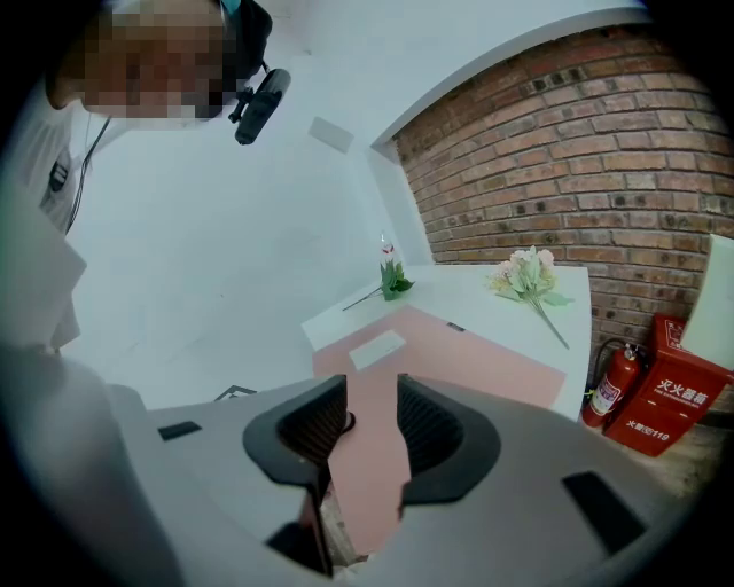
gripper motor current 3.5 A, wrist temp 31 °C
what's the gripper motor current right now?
3.5 A

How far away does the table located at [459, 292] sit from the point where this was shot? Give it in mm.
468 mm.

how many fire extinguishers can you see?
Just one.

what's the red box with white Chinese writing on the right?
It's a fire extinguisher box.

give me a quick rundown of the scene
A dark two-jaw gripper is held open over a white table with a pink mat and some flowers on it. A person with a blurred face is at the upper left against a pale wall. To the right there's a brick wall with firefighting gear in front of it.

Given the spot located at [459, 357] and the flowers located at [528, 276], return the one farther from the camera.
The flowers.

